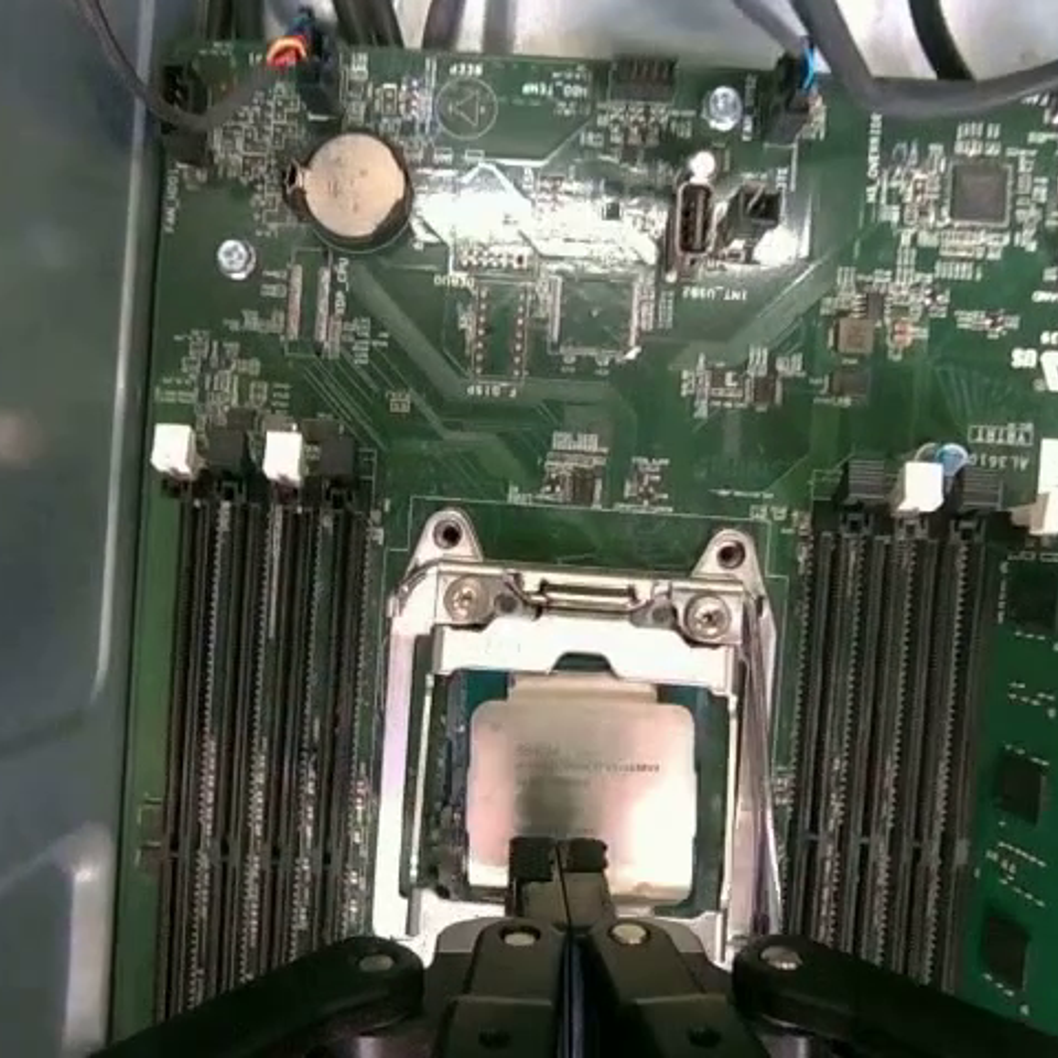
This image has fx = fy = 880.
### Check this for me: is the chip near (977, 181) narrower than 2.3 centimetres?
yes

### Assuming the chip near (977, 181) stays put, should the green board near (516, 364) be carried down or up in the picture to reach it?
up

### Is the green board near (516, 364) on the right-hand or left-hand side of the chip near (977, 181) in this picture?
left

